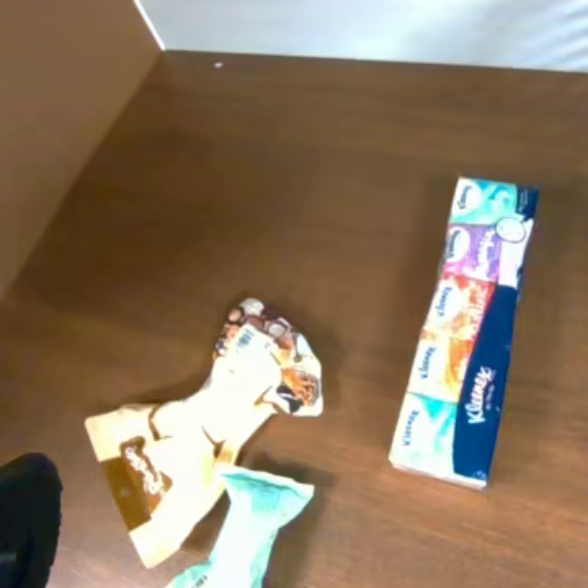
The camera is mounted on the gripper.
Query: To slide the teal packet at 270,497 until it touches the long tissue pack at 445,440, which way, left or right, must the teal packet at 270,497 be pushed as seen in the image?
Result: right
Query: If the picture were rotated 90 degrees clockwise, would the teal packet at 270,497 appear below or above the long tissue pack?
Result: above
